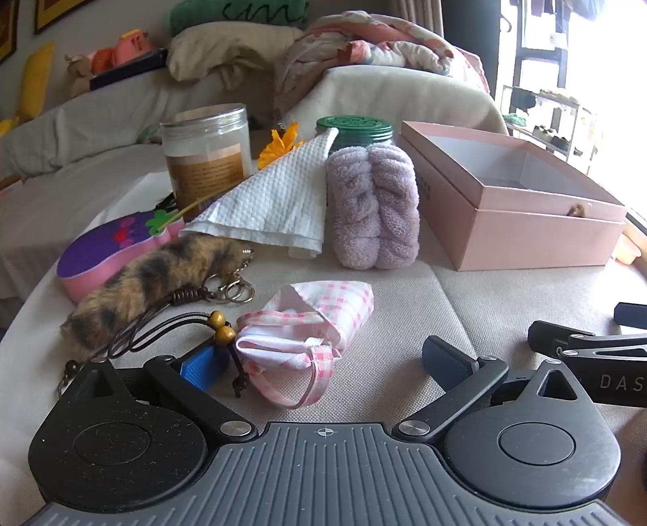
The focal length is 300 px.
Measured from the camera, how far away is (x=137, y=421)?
0.055 m

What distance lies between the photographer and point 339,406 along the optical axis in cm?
13.1

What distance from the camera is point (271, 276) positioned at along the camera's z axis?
0.206 metres

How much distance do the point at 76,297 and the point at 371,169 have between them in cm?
22.9

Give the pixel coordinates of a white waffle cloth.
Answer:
[275, 202]

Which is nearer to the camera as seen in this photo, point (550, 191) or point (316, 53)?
point (550, 191)

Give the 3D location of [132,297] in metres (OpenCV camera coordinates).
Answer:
(-0.112, 0.017, 0.149)

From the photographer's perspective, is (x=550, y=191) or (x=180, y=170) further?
(x=550, y=191)

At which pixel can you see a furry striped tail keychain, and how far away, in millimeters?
[153, 278], 160 millimeters

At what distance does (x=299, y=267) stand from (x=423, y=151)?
0.165 m

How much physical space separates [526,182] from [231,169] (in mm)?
385

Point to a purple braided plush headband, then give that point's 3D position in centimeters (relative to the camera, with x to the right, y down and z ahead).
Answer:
(372,206), at (2.9, -3.8, 18.3)

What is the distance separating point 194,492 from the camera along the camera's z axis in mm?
40

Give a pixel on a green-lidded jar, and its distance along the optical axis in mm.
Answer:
[356, 129], 221 mm

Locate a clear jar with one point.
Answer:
[206,158]

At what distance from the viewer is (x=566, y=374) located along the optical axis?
2.69 inches

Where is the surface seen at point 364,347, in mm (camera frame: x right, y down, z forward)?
(22, 43, 160)

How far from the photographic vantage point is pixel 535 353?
0.483ft

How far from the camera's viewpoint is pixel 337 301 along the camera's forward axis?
156 millimetres

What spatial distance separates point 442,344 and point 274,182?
0.489 ft

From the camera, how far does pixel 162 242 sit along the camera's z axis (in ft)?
0.652

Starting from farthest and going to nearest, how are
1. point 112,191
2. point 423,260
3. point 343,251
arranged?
point 112,191, point 423,260, point 343,251

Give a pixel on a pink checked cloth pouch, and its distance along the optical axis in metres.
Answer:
[311,331], 0.138 metres
